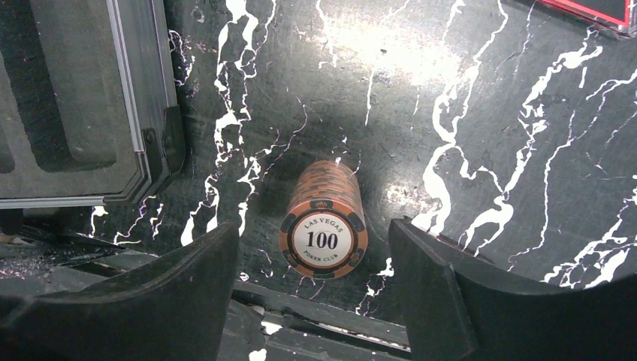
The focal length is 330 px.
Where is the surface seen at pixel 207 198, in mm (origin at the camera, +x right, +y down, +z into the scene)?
(-74, 10, 216)

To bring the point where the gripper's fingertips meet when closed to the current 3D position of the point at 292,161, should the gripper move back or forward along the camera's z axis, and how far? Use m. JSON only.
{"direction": "forward", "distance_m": 0.058}

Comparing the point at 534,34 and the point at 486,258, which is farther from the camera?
the point at 486,258

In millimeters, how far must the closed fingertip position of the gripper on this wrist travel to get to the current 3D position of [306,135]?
72

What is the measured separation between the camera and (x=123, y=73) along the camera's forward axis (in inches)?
5.77

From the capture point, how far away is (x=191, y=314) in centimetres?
9.3

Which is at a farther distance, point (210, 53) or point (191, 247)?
point (210, 53)

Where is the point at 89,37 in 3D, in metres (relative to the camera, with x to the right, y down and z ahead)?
(-0.116, -0.074, 0.163)

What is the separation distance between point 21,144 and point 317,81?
15.4 cm

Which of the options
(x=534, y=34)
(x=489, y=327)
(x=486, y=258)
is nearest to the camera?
(x=489, y=327)

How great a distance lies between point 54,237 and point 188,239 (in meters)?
0.095

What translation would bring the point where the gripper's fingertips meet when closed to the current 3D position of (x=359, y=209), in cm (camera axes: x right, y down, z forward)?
(2.1, -0.7, 0.4)

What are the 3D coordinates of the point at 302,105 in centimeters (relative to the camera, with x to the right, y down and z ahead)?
(-1.0, -4.7, 19.7)

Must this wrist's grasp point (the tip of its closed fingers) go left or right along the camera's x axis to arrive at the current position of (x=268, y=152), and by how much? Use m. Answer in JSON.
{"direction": "left", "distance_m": 0.030}

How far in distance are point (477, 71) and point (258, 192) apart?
0.152 m

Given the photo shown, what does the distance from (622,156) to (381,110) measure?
15.0cm

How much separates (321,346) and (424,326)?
167 mm

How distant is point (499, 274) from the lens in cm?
8.3

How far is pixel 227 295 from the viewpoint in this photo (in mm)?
129

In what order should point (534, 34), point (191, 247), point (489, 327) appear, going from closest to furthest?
point (489, 327), point (191, 247), point (534, 34)

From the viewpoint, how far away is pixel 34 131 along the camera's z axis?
6.28 inches

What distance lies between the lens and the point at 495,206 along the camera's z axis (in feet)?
0.686

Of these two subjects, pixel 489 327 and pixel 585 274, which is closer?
pixel 489 327

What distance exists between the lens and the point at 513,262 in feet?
0.719

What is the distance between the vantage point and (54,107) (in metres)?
0.171

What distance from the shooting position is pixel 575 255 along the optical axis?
0.707 ft

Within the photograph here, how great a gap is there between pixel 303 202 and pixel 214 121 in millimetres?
94
